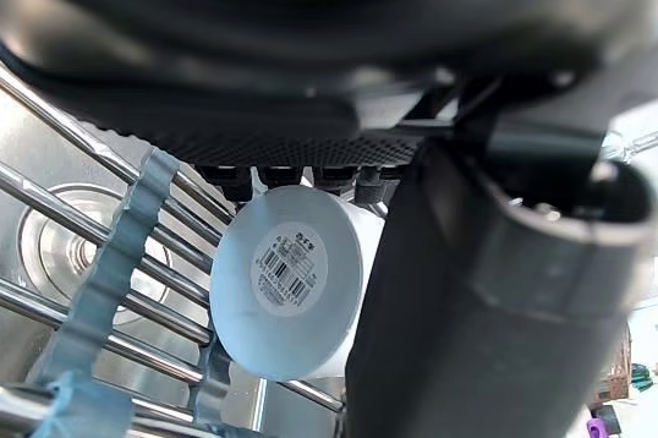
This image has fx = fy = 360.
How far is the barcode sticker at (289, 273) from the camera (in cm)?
11.6
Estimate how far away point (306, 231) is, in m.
0.11
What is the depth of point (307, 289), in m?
0.11
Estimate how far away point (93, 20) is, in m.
0.04
